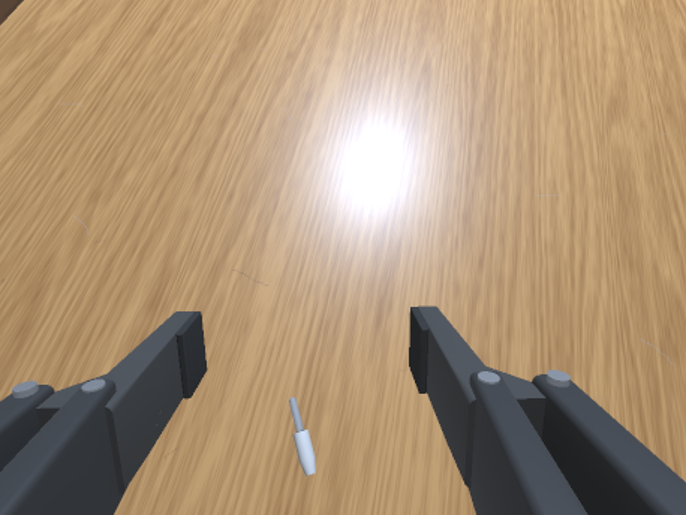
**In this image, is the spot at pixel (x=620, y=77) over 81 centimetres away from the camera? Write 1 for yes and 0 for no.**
0

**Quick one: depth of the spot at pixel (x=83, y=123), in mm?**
314

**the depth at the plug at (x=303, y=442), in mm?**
215

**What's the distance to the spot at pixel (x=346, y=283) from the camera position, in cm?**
26.4

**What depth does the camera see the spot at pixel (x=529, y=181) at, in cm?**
30.5

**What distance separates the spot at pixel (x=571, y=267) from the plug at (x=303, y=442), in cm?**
20.2

